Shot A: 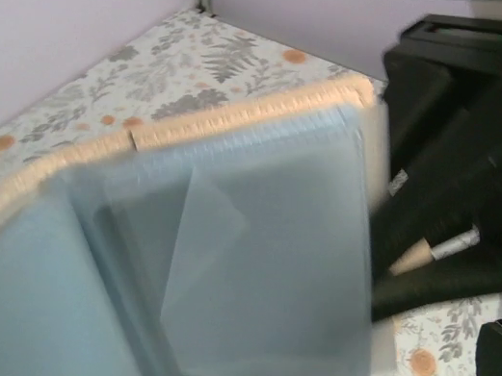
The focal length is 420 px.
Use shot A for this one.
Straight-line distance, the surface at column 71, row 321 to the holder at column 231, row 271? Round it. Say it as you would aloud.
Three centimetres.

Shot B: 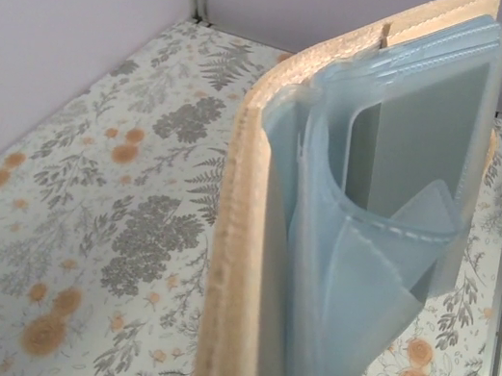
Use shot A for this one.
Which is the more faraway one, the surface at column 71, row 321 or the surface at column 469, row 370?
The surface at column 469, row 370.

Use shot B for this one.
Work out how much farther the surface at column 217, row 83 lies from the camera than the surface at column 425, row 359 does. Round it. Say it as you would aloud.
Thirty-one centimetres.

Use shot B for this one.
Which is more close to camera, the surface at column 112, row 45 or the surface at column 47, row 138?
The surface at column 47, row 138.

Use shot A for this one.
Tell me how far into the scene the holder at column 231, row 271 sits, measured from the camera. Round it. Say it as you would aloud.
Ten centimetres.

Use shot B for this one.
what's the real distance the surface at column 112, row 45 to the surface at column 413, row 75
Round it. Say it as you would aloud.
Seventy-seven centimetres.

